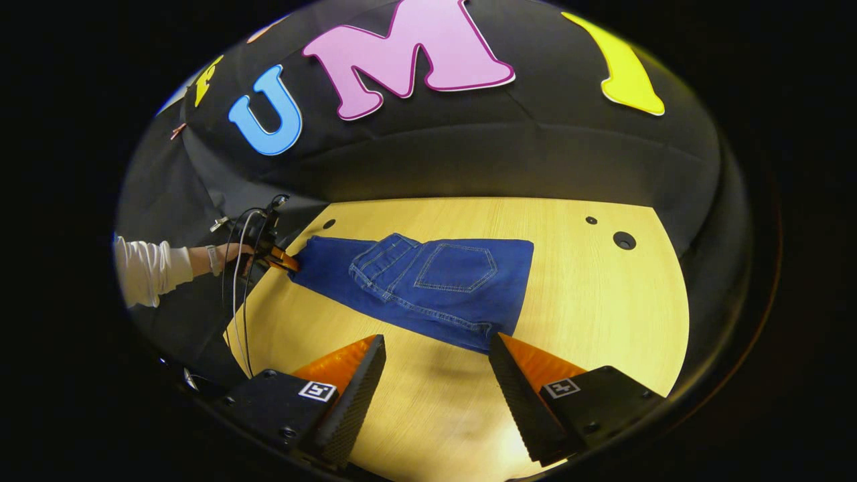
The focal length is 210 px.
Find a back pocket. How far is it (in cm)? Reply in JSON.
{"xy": [455, 268], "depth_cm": 36.7}
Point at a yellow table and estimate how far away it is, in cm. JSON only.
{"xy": [602, 301], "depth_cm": 24.0}
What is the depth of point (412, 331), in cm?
31.5
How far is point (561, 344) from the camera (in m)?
0.22
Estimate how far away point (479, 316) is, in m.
0.28
